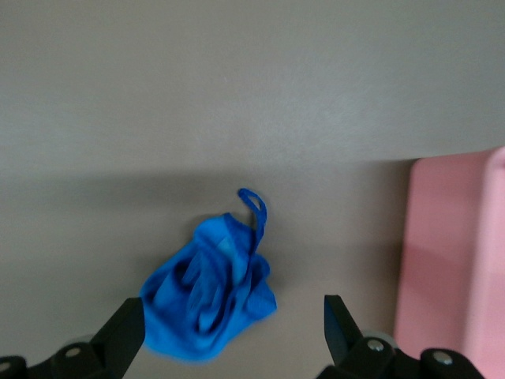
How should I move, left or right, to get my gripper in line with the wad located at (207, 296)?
Left
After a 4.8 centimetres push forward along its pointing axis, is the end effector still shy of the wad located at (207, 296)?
Yes
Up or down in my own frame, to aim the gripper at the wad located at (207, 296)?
Down
